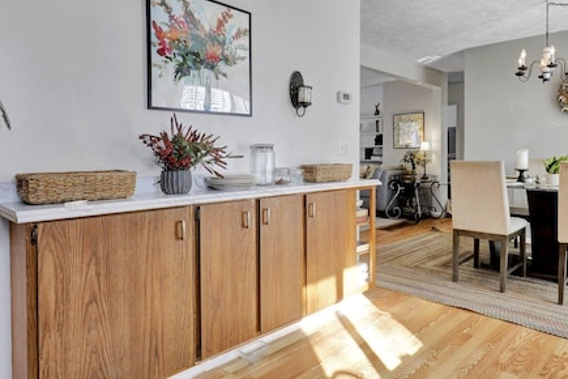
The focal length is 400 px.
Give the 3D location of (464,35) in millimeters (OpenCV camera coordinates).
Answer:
(2198, -1871, 4508)

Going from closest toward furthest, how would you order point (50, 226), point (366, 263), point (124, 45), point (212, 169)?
point (50, 226) → point (124, 45) → point (212, 169) → point (366, 263)

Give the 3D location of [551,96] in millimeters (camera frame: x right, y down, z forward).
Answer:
(3217, -1117, 4377)

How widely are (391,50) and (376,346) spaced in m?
4.21

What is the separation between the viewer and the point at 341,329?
2486 millimetres

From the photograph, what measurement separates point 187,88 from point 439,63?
16.4 feet

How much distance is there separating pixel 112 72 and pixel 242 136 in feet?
2.63

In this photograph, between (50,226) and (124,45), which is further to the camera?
(124,45)

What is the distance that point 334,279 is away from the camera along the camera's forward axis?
103 inches

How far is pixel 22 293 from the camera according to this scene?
1635 millimetres

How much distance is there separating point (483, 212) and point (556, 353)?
118cm

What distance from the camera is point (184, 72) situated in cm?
221

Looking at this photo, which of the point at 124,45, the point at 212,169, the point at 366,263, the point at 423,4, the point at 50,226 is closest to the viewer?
the point at 50,226

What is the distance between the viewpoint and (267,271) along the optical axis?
221 cm

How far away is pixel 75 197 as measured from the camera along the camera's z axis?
168cm

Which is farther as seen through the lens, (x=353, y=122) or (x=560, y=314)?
(x=353, y=122)

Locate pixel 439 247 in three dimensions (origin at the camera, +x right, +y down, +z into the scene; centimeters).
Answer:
(178, 66, 444)

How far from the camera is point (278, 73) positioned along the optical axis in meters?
2.68

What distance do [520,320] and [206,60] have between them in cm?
252

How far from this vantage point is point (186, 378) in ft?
6.68

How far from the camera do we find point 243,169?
2.53 m

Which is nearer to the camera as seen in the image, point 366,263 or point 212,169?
point 212,169

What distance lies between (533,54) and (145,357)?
508cm
